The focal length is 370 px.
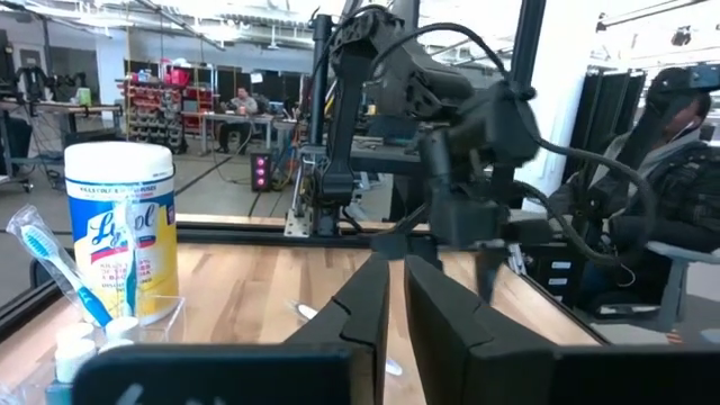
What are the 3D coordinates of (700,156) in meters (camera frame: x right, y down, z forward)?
(1.256, -0.183, 1.342)

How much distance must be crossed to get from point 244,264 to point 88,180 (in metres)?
0.307

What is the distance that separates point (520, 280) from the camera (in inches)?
26.27

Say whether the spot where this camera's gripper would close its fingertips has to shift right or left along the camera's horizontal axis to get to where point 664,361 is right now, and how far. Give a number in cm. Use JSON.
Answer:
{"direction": "right", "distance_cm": 1.9}

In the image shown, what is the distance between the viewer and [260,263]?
65.1 cm

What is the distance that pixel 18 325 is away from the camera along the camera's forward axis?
0.427 m

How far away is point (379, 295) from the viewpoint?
7.7 cm

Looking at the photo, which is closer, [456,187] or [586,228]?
[456,187]

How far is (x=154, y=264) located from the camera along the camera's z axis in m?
0.428

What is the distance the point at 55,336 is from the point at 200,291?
17.0cm

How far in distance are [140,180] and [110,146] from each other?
0.051 metres

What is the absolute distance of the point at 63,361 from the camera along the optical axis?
261mm

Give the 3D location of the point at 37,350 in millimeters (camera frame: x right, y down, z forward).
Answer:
(-357, 158, 395)

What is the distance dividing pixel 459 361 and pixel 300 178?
26.75 inches

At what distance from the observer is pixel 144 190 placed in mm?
396

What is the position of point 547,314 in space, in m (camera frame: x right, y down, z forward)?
(0.284, 0.167, 0.558)

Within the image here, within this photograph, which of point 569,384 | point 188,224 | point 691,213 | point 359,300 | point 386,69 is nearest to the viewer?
point 569,384

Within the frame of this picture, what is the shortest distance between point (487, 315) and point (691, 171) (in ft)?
5.754

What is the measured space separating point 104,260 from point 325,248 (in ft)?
1.336

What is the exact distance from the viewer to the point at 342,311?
0.069m

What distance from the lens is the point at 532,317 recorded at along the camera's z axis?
0.542 meters

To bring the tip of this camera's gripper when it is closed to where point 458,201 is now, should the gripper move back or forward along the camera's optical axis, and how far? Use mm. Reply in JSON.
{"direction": "forward", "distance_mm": 254}

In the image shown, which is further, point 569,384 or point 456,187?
point 456,187

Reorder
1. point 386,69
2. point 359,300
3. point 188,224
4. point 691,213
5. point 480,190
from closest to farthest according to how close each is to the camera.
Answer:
point 359,300, point 480,190, point 386,69, point 188,224, point 691,213

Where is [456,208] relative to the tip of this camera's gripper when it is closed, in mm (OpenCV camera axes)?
(82, -16, 250)

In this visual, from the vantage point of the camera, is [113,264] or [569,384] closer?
[569,384]

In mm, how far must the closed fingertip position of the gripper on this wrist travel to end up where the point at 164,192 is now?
393
